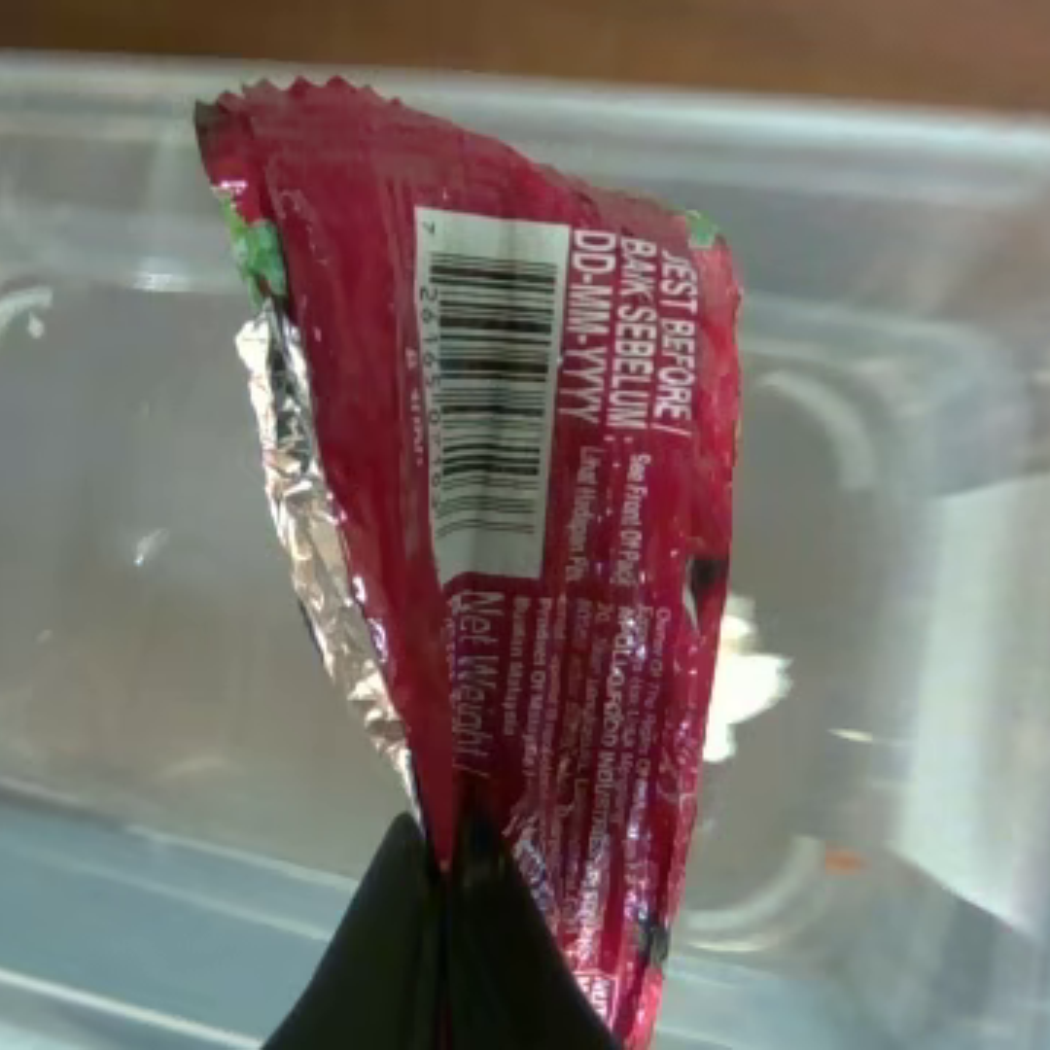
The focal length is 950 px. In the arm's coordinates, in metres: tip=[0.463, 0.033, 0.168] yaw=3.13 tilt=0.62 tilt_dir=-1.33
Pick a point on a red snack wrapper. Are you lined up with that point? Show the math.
Red snack wrapper: pixel (488, 348)
Where the gripper would land if lowered vertically: (560, 736)
Gap right in the picture ≈ 0.005 m, ignoring height (the point only appears left of the landing spot because of the viewpoint)
Gap up in the picture ≈ 0.049 m
Picture right, in the arm's axes = (cos(yaw), sin(yaw)) = (cos(3.13), sin(3.13)) = (-1.000, 0.012)
Picture up, in the arm's axes = (-sin(yaw), cos(yaw)) = (-0.012, -1.000)
Move = gap right × picture right + gap up × picture up = 0.005 × (-1.000, 0.012) + 0.049 × (-0.012, -1.000) = (-0.006, -0.049) m
Goal = tip + move = (0.463, 0.033) + (-0.006, -0.049) = (0.457, -0.016) m
Distance to move = √((-0.006)² + (-0.049)²) = 0.049 m
Lined up (within 0.02 m)? 0.049 ≥ 0.02, so no
